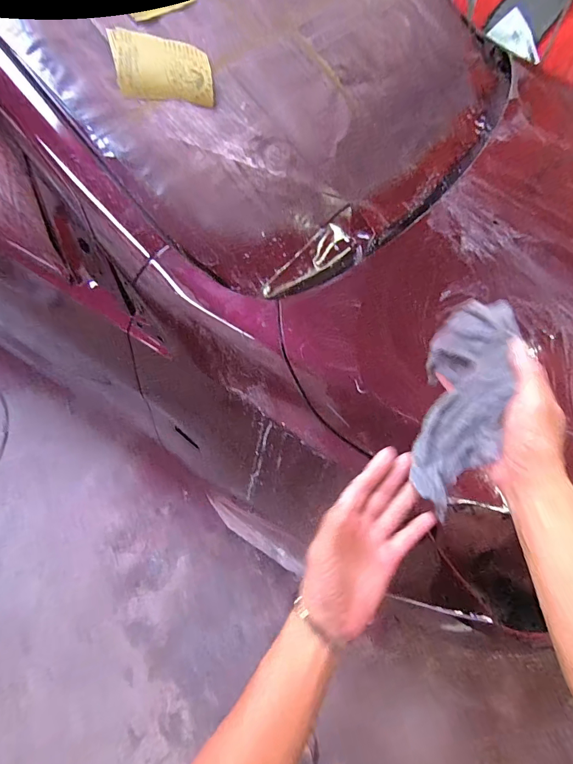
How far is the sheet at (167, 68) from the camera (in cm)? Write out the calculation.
Edge pixels: (106, 30), (213, 107)
Physical size ~ 19.5 cm
Apparent size = sqrt((213 - 106)**2 + (107 - 30)**2) = 132 px
Focal length ~ 390 px
Depth = focal length * physical size / apparent size = 390 * 19.5 / 132 = 57.6 cm
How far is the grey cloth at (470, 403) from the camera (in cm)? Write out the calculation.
Edge pixels: (479, 301), (442, 522)
Physical size ~ 24.4 cm
Apparent size = sqrt((479 - 442)**2 + (522 - 301)**2) = 224 px
Depth = focal length * physical size / apparent size = 390 * 24.4 / 224 = 42.5 cm
